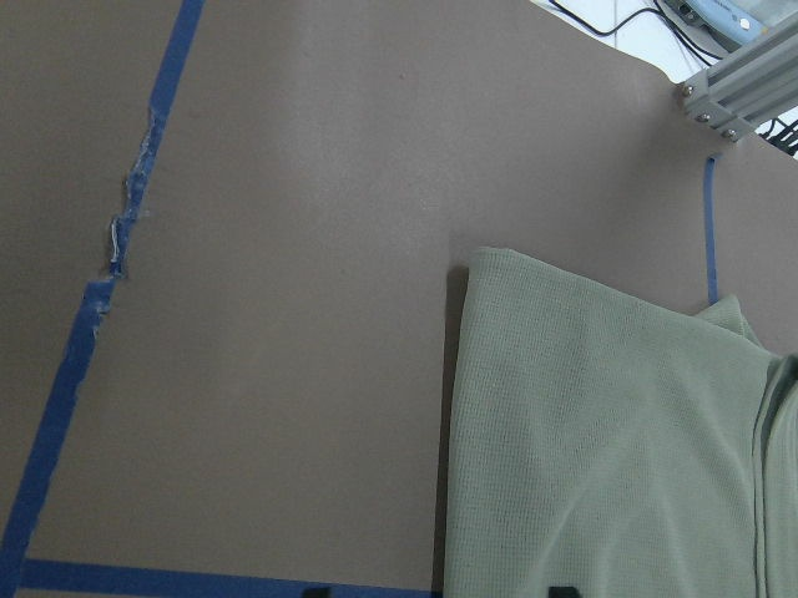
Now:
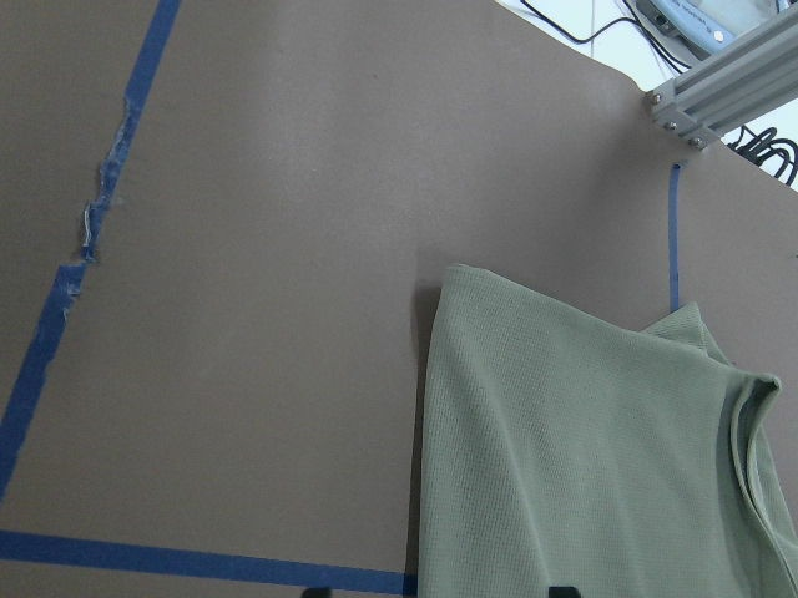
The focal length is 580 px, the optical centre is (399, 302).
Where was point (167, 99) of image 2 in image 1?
[192, 107]
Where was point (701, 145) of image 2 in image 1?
[735, 137]
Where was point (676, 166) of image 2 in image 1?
[710, 159]
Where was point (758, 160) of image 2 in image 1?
[790, 149]
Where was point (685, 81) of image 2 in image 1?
[717, 72]
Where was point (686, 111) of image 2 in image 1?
[720, 102]
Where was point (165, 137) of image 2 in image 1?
[190, 147]
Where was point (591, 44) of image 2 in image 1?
[615, 36]
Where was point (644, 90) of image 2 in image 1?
[674, 82]
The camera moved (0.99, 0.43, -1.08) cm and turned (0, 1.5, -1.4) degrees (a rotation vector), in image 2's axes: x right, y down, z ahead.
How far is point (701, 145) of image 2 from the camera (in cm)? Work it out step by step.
Match in image 1: (735, 137)
Lens distortion: small
Corrected for the turn = (735, 137) rotated by (0, -1.5, 1.4) degrees = (719, 147)
Parallax in x = 719 - 701 = 18 px
Pixels from centre = 719 - 399 = 320 px
Depth = (focal length × move right - pixels from centre × move ahead) / parallax = (580 × 0.99 - 320 × (-1.08)) / 18 = (574.2 - (-345.6)) / 18 = 919.8 / 18 = 51.1 cm
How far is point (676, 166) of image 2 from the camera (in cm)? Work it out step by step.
Match in image 1: (710, 159)
Lens distortion: small
Corrected for the turn = (710, 159) rotated by (0, -1.5, 1.4) degrees = (694, 168)
Parallax in x = 694 - 676 = 18 px
Pixels from centre = 694 - 399 = 295 px
Depth = (focal length × move right - pixels from centre × move ahead) / parallax = (580 × 0.99 - 295 × (-1.08)) / 18 = (574.2 - (-318.6)) / 18 = 892.8 / 18 = 49.6 cm
